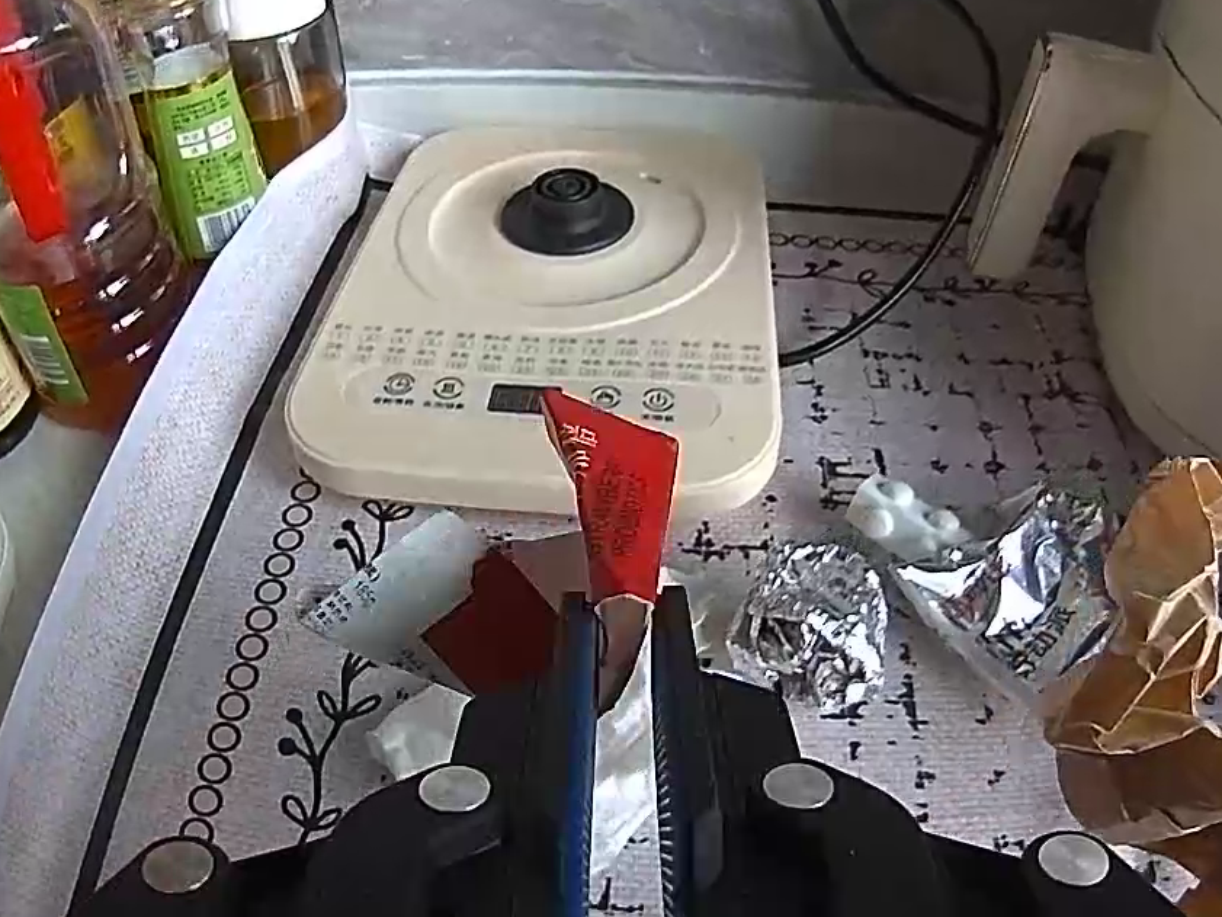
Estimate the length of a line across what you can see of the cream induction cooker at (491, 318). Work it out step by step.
True size ≈ 17.2 cm
Endpoints: (324, 308), (775, 335)
Size in the image = √((775 - 324)² + (335 - 308)²) = 452 px
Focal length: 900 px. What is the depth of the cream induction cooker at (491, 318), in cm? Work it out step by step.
Distance from the camera = focal length × true size / size in the image = 900 × 17.2 / 452 = 34.2 cm
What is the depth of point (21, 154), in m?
0.244
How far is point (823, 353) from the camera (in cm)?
34.3
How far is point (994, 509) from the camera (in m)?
0.298
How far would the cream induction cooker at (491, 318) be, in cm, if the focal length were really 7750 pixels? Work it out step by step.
Distance from the camera = focal length × true size / size in the image = 7750 × 17.2 / 452 = 294.9 cm
